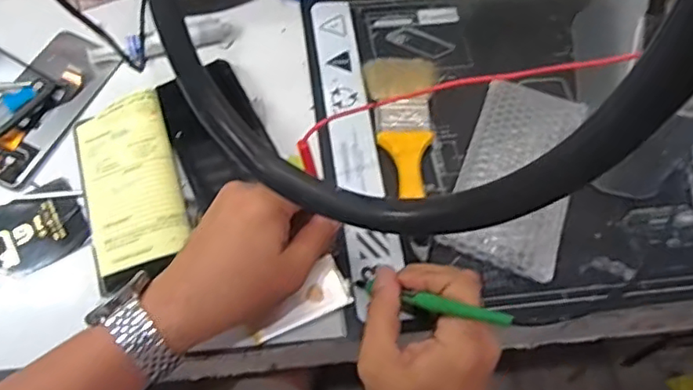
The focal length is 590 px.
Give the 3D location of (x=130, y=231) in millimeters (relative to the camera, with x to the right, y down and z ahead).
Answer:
(-171, 29, 461)

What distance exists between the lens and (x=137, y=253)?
45.7 centimetres

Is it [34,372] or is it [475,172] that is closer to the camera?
[34,372]

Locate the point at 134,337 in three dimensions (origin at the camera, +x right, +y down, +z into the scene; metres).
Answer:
(-0.130, 0.086, 0.362)

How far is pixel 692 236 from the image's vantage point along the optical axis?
0.516 m

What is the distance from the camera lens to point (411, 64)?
0.548 meters

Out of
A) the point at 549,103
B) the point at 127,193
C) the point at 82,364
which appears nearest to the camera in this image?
the point at 82,364

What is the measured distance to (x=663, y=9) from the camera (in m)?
0.492

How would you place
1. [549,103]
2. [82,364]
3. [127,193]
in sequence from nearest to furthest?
[82,364] → [127,193] → [549,103]

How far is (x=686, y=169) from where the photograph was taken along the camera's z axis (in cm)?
53.2

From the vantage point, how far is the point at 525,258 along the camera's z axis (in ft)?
1.562

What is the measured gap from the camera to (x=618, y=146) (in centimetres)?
20.1

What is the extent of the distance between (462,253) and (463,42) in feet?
0.716

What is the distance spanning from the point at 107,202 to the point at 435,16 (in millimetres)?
362

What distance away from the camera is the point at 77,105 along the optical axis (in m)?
0.525

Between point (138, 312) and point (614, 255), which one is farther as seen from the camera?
point (614, 255)

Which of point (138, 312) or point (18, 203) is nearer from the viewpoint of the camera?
point (138, 312)

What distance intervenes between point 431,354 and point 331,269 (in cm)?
11.8

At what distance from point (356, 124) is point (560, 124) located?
0.175 m

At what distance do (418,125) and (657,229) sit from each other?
0.698 feet

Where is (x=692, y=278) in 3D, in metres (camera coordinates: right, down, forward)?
(0.275, 0.065, 0.506)

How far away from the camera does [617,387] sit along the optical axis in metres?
1.208
